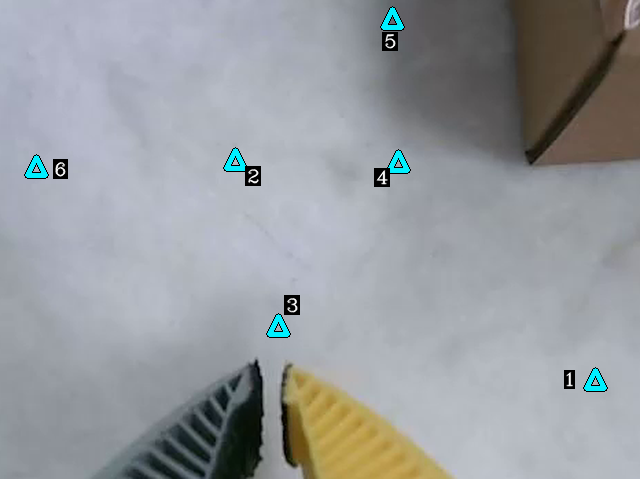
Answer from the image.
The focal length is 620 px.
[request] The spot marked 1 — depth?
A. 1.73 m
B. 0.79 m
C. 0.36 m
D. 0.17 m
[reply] D
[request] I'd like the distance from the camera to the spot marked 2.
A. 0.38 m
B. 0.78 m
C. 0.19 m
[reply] C
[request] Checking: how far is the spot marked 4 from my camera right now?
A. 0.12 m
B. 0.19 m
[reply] B
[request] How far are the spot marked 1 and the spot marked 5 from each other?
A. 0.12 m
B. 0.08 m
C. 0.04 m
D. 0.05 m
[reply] A
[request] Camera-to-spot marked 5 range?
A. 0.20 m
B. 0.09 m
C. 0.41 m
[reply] A
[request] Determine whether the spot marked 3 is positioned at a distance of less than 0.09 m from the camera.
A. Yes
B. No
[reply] B
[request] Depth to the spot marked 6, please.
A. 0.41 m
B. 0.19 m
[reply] B
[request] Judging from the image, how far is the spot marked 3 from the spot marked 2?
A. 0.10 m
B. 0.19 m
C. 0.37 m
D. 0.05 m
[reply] D
